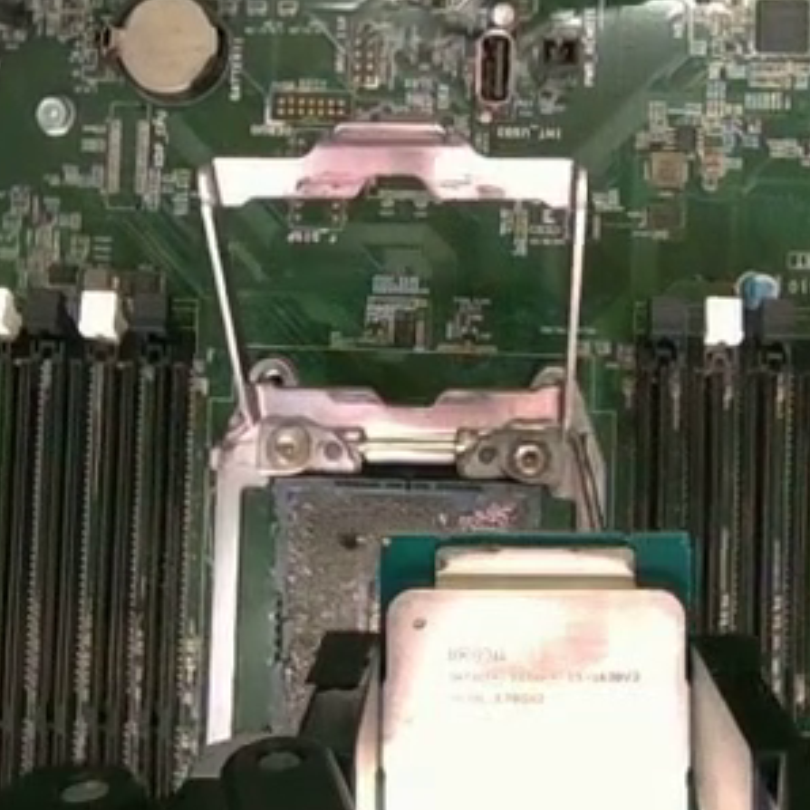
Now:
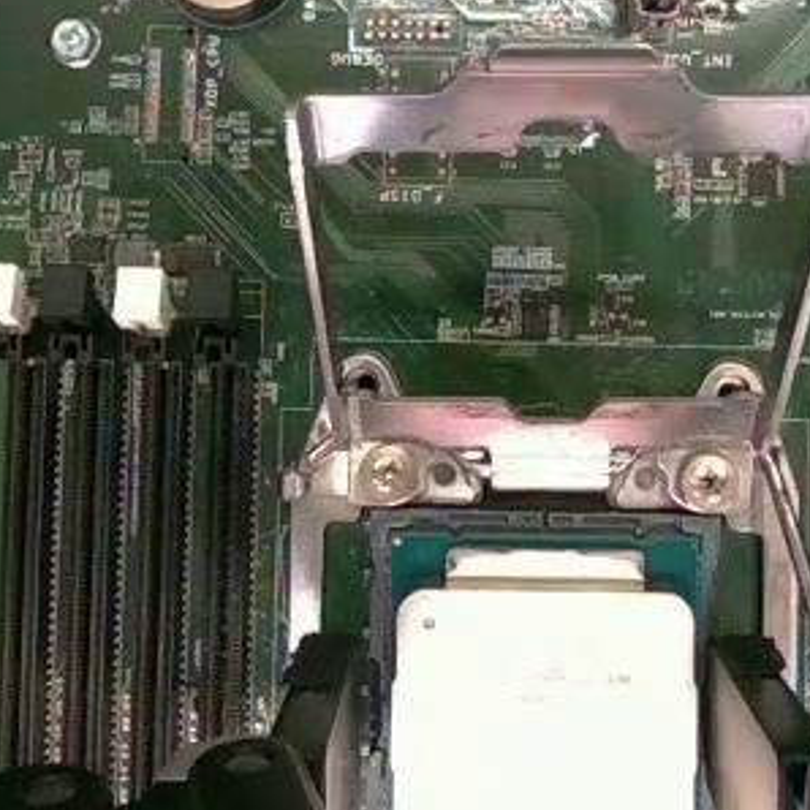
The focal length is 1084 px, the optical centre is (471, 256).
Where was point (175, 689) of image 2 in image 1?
[125, 612]
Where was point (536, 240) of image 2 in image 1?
[407, 271]
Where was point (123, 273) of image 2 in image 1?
[87, 295]
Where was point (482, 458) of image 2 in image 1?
[359, 437]
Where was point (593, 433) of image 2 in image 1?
[442, 417]
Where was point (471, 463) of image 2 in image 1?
[352, 441]
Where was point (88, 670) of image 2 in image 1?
[59, 597]
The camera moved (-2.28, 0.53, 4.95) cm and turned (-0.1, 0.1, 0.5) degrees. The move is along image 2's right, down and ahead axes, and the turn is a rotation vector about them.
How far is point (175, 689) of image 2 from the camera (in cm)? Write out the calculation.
In image 1: (125, 612)
Lens distortion: small
With the camera's turn undone = (125, 612) rotated by (0.1, -0.1, -0.5) degrees = (126, 613)
Shift in y = 613 - 689 = -76 px
Pixels from centre = 613 - 256 = 357 px
Depth = (focal length * move down - pixels from centre * move ahead) / shift = (1084 * 0.53 - 357 * 4.95) / (-76) = (574.52 - 1767.15) / (-76) = -1192.63 / (-76) = 15.7 cm
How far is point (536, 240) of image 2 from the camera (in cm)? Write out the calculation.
In image 1: (407, 271)
Lens distortion: small
With the camera's turn undone = (407, 271) rotated by (0.1, -0.1, -0.5) degrees = (405, 270)
Shift in x = 405 - 536 = -131 px
Pixels from centre = 405 - 471 = -66 px
Depth = (focal length * move right - pixels from centre * move ahead) / shift = (1084 * (-2.28) - (-66) * 4.95) / (-131) = (-2471.52 - (-326.7)) / (-131) = -2144.82 / (-131) = 16.4 cm
